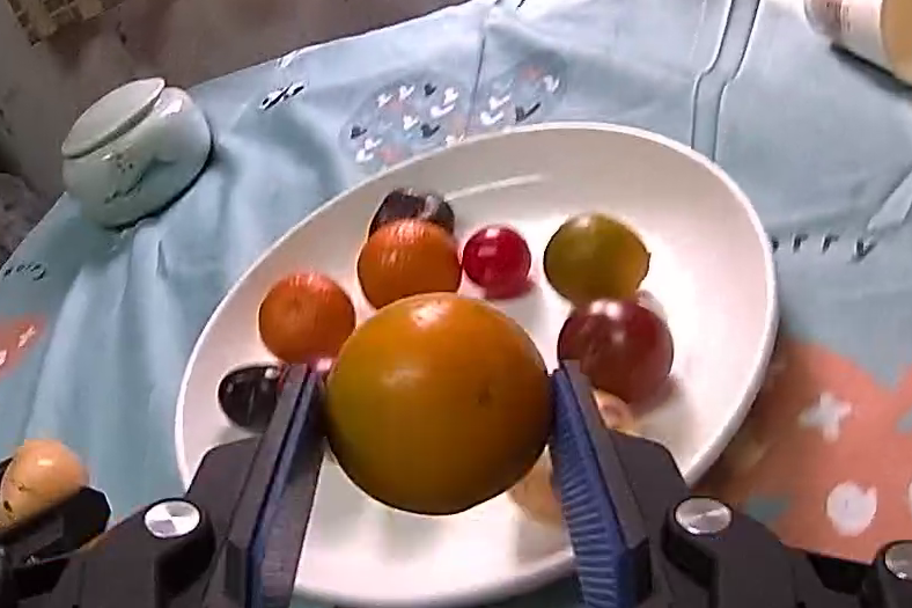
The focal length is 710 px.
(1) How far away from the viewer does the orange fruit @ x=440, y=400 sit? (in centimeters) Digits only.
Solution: 10.3
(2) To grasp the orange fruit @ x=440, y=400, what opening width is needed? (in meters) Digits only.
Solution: 0.036
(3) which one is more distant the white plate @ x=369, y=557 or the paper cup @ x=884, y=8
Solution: paper cup
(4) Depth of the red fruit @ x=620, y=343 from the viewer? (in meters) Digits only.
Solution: 0.227
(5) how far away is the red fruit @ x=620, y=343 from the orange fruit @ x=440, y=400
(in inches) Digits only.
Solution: 5.4
